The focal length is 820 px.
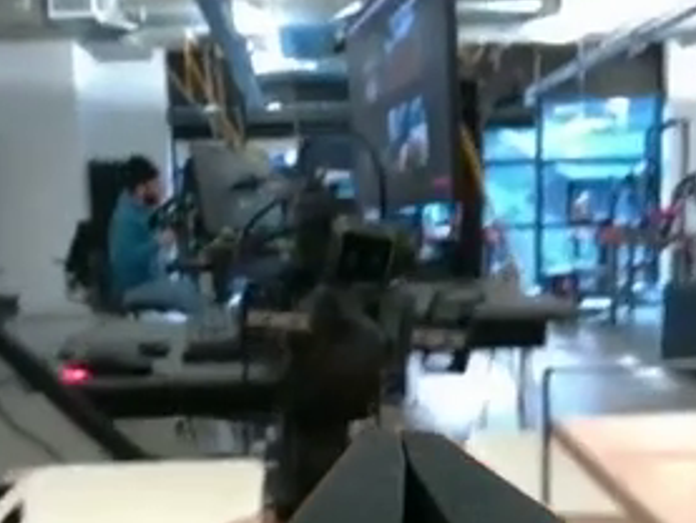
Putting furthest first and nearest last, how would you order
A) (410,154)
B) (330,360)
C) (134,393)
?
(410,154)
(134,393)
(330,360)

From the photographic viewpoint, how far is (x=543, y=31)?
4764 mm

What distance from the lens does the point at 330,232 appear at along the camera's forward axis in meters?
0.635

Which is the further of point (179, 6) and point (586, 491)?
point (179, 6)

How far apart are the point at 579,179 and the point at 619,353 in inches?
42.45

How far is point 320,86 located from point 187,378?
13.497 feet

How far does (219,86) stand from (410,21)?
3.804 meters

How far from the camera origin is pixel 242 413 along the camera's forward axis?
1042 mm

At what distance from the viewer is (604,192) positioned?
4.945 meters

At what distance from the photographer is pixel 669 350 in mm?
4750

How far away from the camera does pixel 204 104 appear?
4.930 meters

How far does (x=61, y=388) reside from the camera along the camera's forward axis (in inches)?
28.87

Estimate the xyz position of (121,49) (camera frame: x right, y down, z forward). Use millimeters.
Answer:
(-1336, -1245, 4880)

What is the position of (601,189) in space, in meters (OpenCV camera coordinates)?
(1.510, -0.421, 4.947)

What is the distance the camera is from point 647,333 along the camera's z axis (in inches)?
192.97

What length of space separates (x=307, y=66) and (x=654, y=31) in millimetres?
1995

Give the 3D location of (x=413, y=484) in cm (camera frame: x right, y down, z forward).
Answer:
(0.7, 2.4, 8.7)

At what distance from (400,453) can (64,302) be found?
5.008 meters

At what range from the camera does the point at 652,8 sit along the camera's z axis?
15.419 ft

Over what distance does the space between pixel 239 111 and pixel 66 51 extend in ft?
3.490

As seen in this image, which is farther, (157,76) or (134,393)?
(157,76)

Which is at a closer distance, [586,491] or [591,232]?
[586,491]

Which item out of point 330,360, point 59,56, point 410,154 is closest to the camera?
point 330,360
